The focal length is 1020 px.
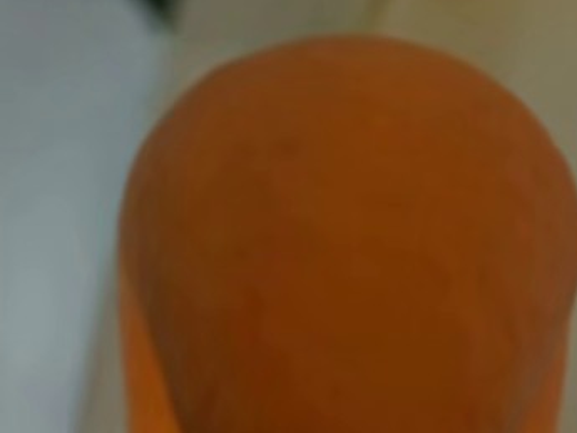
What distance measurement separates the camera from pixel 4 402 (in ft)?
1.674

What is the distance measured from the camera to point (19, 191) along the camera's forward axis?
0.525 metres

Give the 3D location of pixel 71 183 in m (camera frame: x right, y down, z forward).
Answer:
(-0.108, -0.017, 0.506)

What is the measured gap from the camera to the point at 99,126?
0.501 meters

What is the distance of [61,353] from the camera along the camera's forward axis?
49.4 centimetres

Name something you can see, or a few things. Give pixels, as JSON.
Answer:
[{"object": "orange", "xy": [348, 283]}]

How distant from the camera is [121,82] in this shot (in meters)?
0.497

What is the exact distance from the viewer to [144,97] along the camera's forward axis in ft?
1.598

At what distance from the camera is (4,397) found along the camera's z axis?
1.676 ft

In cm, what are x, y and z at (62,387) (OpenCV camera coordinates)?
(-10.8, 8.2, 49.0)

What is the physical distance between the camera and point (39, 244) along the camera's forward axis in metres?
0.512
